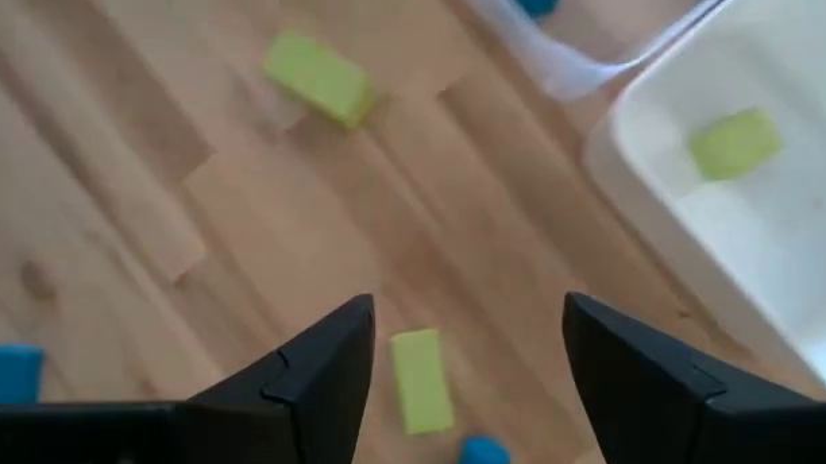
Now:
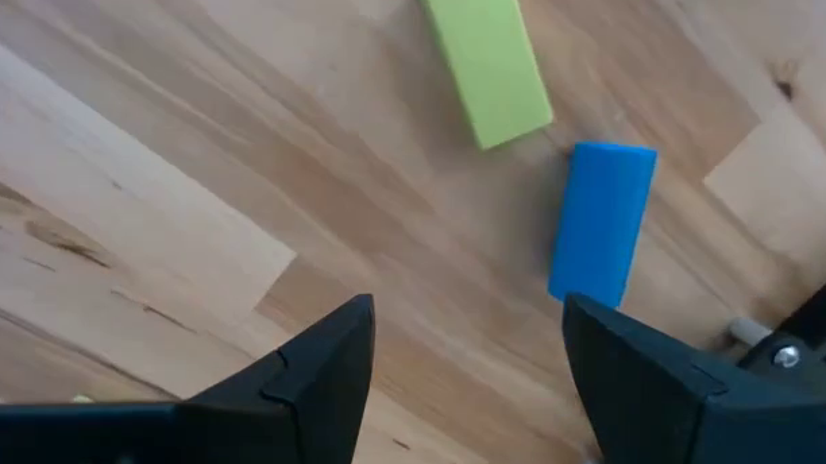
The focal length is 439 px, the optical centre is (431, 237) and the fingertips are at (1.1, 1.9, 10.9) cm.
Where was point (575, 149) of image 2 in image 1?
[466, 441]
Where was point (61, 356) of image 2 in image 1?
out of view
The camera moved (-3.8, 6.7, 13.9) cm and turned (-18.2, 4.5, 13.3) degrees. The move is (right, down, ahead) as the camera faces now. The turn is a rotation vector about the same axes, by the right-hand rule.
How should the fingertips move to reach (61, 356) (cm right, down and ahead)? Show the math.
In image 1: out of view, so can't triangulate
Estimated depth ≈ 18.3 cm
Right of the camera ≈ -15.7 cm
Down from the camera ≈ 5.1 cm
Offset = (right, down, depth) - fingertips = (-15.7, 5.1, 18.3) - (1.1, 1.9, 10.9) = (-16.8, 3.2, 7.4) cm
Between the fingers? no
